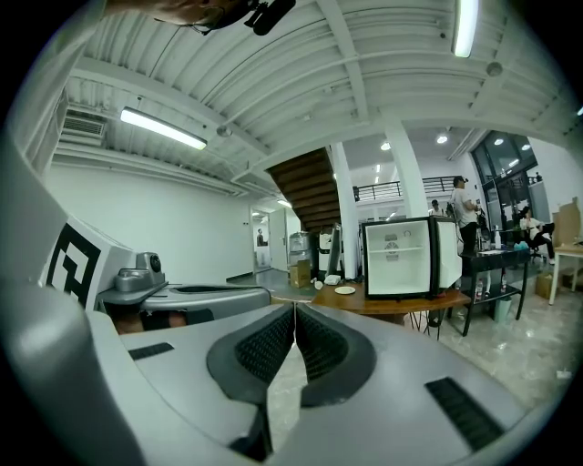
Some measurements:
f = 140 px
(1) In this picture, how far from the camera is the plate at column 344, row 289? (in m) Tell me briefly.
Solution: 1.18 m.
(2) Say which is more distant from the camera: the point at column 182, row 207 or the small black fridge at column 406, row 258. Answer in a sentence.
Solution: The point at column 182, row 207 is deeper.
(3) Which is further into the scene, the point at column 409, row 214 or the point at column 217, row 251? Answer in a sentence.
Solution: My answer is the point at column 217, row 251.
(4) Give the depth of the point at column 398, row 151 relative to the camera. (in m) Answer in a sentence.
Solution: It's 1.56 m away.
(5) Depth estimate for the point at column 186, row 136, please. (in m) Tell me briefly.
Solution: Somewhere near 1.53 m.
